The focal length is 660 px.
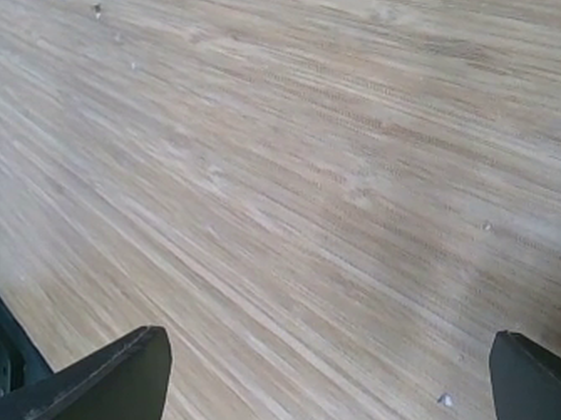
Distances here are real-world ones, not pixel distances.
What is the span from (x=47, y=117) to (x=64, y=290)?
9.9 centimetres

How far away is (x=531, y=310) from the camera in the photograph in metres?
0.148

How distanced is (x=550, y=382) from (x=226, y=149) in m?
0.163

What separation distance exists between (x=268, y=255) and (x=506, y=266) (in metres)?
0.095

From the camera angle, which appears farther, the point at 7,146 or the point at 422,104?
the point at 7,146

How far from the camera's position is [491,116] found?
15.6cm

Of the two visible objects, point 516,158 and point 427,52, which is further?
point 427,52

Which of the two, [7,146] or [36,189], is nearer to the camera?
[36,189]

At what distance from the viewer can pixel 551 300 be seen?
5.66 inches

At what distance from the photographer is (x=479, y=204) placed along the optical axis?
0.159 metres

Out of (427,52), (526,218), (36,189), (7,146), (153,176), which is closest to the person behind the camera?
(526,218)

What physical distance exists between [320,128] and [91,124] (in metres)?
0.175

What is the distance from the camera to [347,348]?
198mm

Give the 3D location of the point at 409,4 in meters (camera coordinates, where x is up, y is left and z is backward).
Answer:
(0.054, -0.034, -0.176)

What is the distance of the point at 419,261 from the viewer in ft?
0.573

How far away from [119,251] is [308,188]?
14.5 centimetres

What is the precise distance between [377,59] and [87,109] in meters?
0.202

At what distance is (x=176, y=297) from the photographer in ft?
0.919

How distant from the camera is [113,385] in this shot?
0.379ft

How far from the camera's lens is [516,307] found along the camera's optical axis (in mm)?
151

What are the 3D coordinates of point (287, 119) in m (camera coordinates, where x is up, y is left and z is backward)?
(0.029, -0.003, -0.218)

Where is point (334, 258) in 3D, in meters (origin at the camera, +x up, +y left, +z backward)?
(-0.015, -0.017, -0.202)

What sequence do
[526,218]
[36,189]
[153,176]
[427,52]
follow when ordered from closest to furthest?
[526,218] < [427,52] < [153,176] < [36,189]
